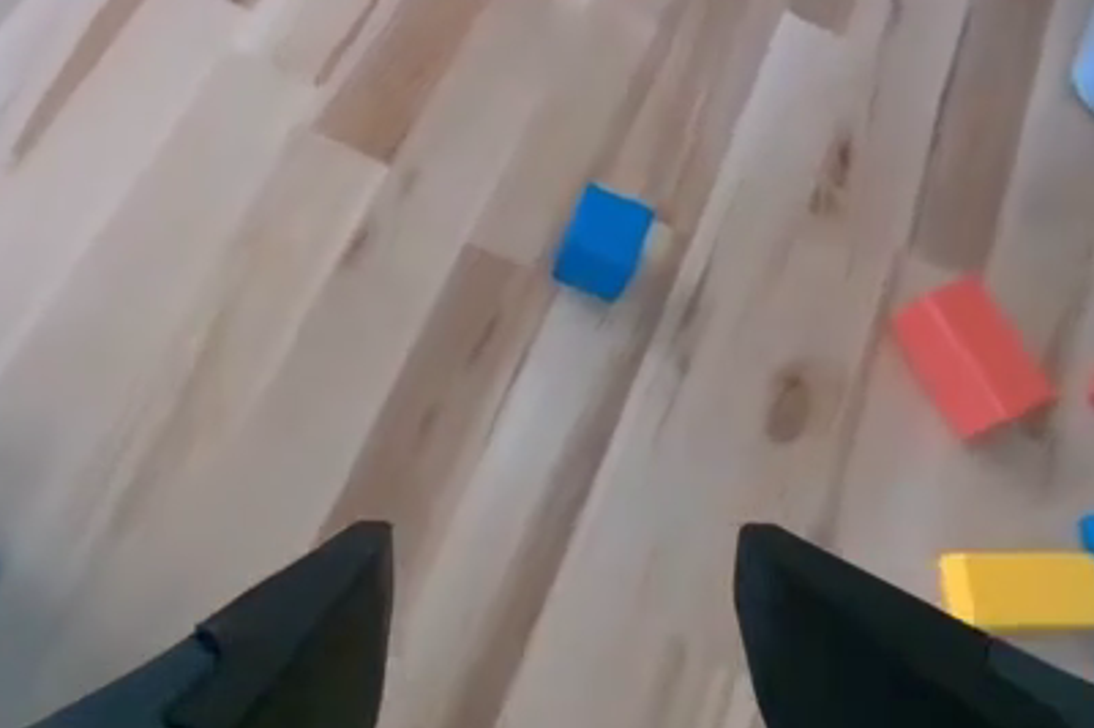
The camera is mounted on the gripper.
Would a 18mm slot accommodate the blue block seen at (598, 254) widthwise? Write 1 for yes and 0 for no.
0
Longest visible extent of the red-orange cube seen at (969, 361)? I need it in millimeters. No need to be exact. Answer in a sentence.
Based on the photo, the length of the red-orange cube seen at (969, 361) is estimated at 60mm.
I'd like to know the distance between the blue block seen at (598, 254) and the red-orange cube seen at (969, 361). I need it in millimeters. No need to be exact. Answer in a sentence.
The vector from the blue block seen at (598, 254) to the red-orange cube seen at (969, 361) has a length of 159mm.
